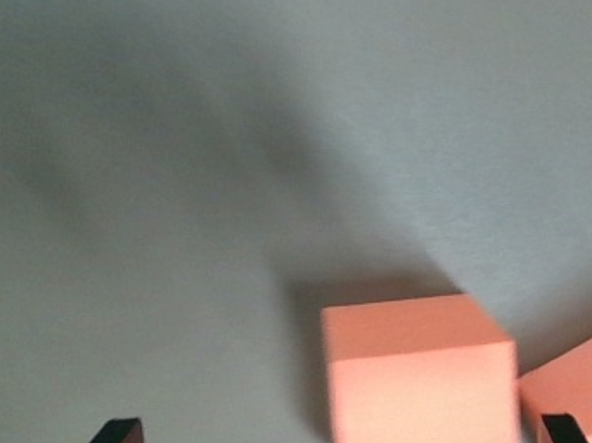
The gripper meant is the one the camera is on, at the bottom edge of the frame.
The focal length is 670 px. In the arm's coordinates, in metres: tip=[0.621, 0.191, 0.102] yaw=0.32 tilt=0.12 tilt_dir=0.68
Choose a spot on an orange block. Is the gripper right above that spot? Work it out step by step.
Orange block: pixel (421, 369)
Going straight down, the gripper lands at: (332, 342)
Error right in the image ≈ 0.028 m
Error up in the image ≈ -0.007 m
Image right, in the arm's axes = (cos(yaw), sin(yaw)) = (cos(0.32), sin(0.32)) = (0.949, 0.315)
Image up, in the arm's axes = (-sin(yaw), cos(yaw)) = (-0.315, 0.949)
Move = error right × image right + error up × image up = 0.028 × (0.949, 0.315) + (-0.007) × (-0.315, 0.949) = (0.029, 0.002) m
Goal = tip + move = (0.621, 0.191) + (0.029, 0.002) = (0.650, 0.193) m
Length of the move = √(0.029² + 0.002²) = 0.029 m
Lined up (within 0.02 m)? 0.029 ≥ 0.02, so no
